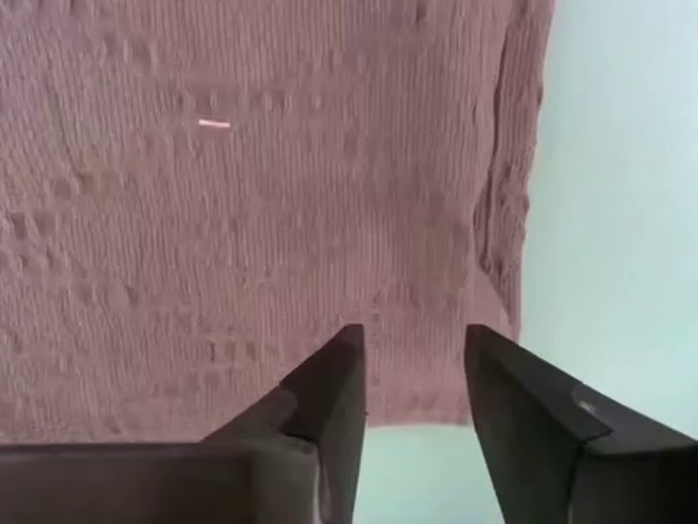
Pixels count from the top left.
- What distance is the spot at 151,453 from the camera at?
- 3.6 cm.
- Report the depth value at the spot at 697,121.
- 14.1 cm.
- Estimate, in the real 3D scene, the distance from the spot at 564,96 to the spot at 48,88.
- 13.7 cm.
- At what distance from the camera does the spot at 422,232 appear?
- 14.2 cm.
